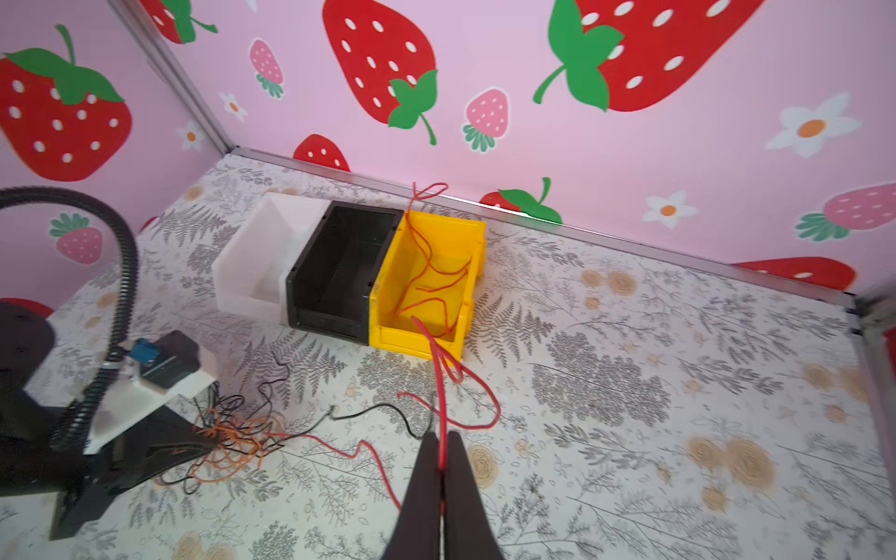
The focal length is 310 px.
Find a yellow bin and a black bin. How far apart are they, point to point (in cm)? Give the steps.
Yellow bin: pixel (455, 236), depth: about 45.5 cm
Black bin: pixel (331, 278), depth: about 49.8 cm
Offset in the image plane: about 20.3 cm
Depth offset = 49.8 - 45.5 = 4.3 cm
Straight-line distance = sqrt(offset in the image plane^2 + depth offset^2) = sqrt(20.3^2 + 4.3^2) = 20.8 cm
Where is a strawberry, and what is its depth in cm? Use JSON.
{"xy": [381, 47], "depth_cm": 44.3}
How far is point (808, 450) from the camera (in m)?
0.327
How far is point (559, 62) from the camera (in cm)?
36.9
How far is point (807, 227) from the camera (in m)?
0.390
